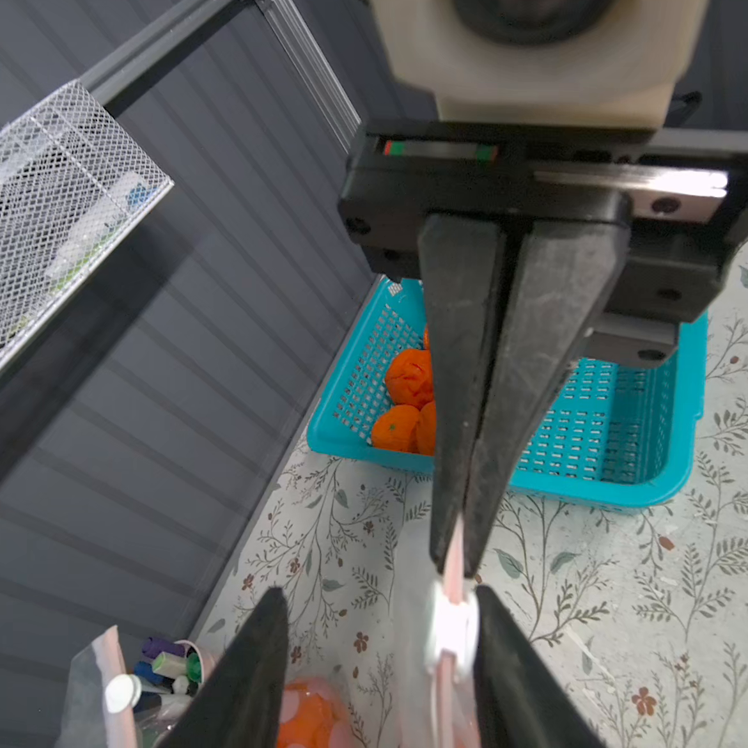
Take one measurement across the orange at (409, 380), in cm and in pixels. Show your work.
True size ≈ 6.1 cm
Edges: (409, 349), (409, 404)
Size in the image = 404 - 349 = 55 px
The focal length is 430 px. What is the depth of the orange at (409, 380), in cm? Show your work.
Depth = focal length × true size / size in the image = 430 × 6.1 / 55 = 47.7 cm
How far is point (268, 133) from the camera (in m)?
0.670
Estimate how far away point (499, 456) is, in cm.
9.7
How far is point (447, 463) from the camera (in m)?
0.101
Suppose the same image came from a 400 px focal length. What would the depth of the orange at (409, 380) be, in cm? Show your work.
Depth = focal length × true size / size in the image = 400 × 6.1 / 55 = 44.4 cm
